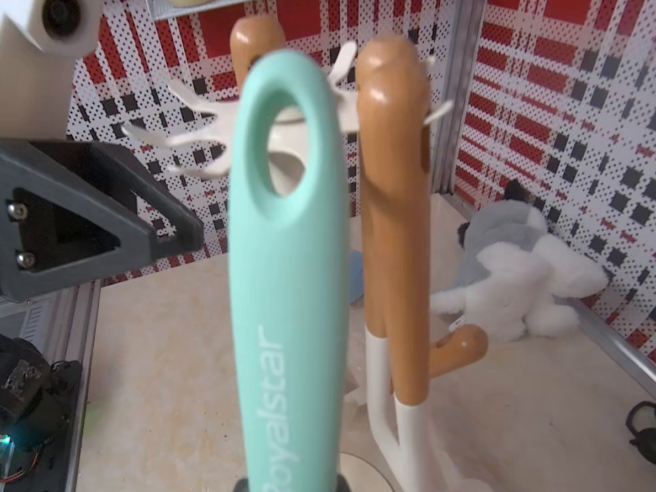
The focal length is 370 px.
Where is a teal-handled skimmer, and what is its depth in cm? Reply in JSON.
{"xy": [286, 233], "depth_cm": 6.3}
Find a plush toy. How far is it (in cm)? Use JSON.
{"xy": [521, 268], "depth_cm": 45.6}
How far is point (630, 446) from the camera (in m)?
0.418
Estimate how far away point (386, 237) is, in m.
0.122
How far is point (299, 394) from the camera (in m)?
0.073
